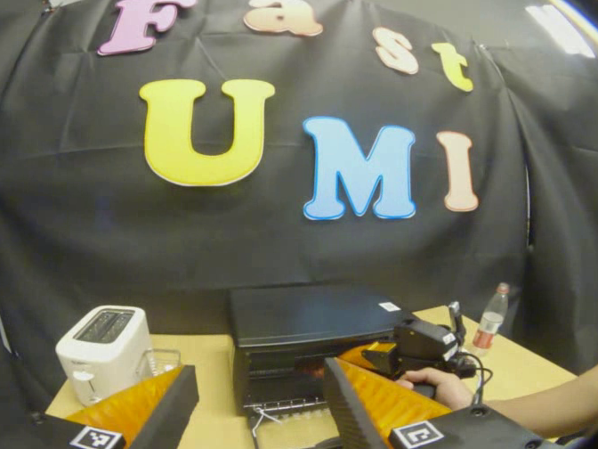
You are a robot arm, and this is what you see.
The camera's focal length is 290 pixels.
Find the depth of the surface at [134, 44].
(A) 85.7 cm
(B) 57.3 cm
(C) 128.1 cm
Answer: (B)
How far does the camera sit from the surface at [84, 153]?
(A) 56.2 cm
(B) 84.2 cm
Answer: (A)
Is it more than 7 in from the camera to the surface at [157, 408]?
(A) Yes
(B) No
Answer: (B)
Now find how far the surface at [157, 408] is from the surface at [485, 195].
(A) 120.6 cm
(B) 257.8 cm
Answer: (A)
